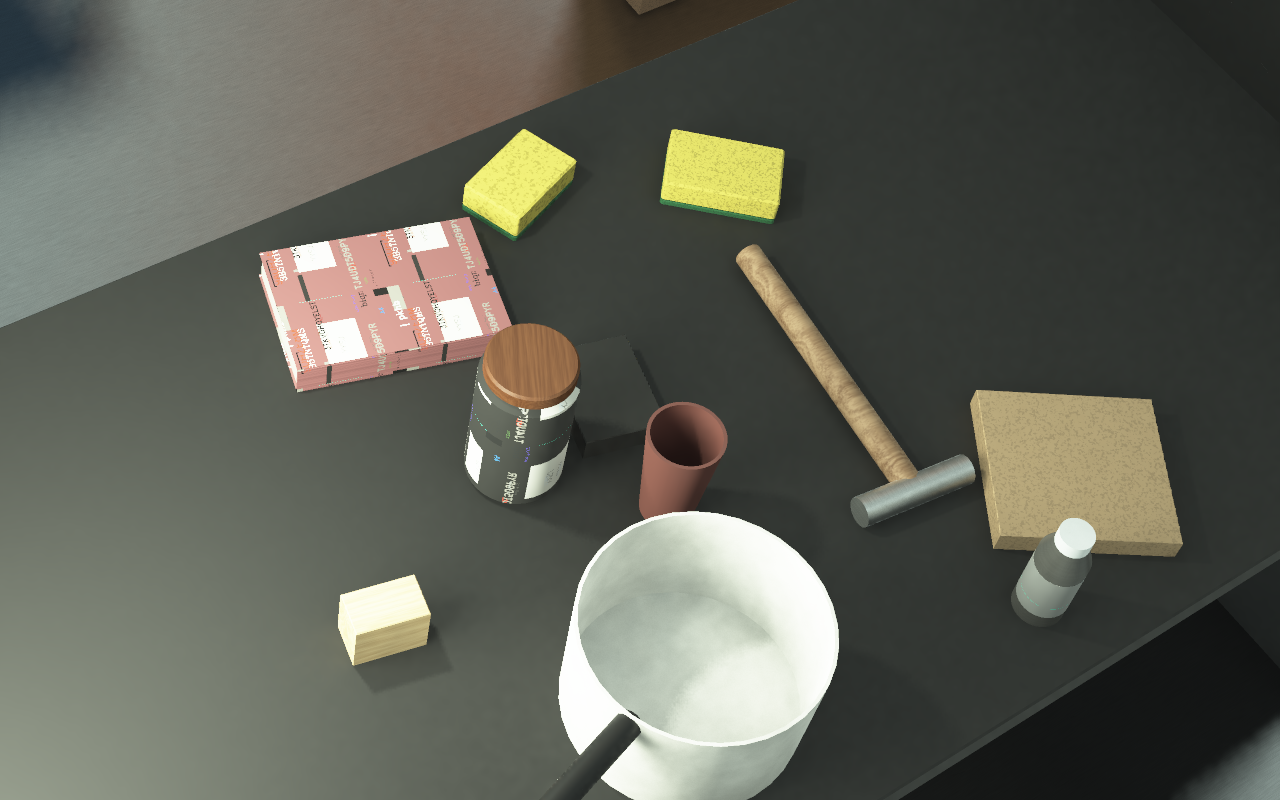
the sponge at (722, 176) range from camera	6.7 ft
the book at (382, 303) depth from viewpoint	6.2 ft
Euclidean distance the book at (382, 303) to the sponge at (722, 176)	1.1 ft
